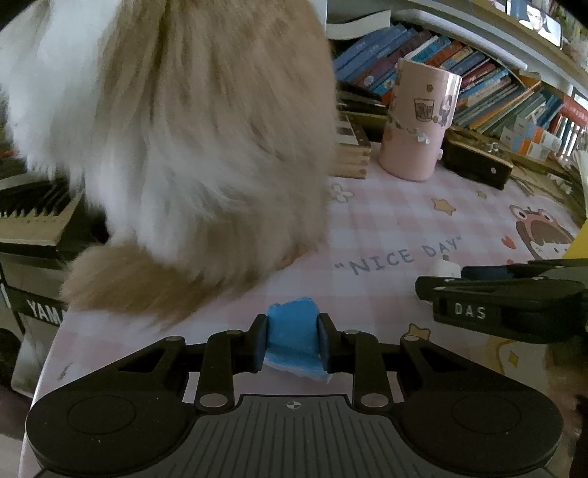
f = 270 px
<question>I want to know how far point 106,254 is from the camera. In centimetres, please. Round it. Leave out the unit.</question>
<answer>20</answer>
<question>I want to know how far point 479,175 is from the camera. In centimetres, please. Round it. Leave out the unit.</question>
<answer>36</answer>
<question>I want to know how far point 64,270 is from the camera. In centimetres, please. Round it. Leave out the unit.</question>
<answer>20</answer>
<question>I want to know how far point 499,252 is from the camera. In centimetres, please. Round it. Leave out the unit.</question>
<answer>26</answer>
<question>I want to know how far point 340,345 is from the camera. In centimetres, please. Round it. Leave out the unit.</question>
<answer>10</answer>
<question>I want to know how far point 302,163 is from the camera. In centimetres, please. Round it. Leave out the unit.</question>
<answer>18</answer>
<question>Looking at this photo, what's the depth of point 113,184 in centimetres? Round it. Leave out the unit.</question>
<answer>13</answer>
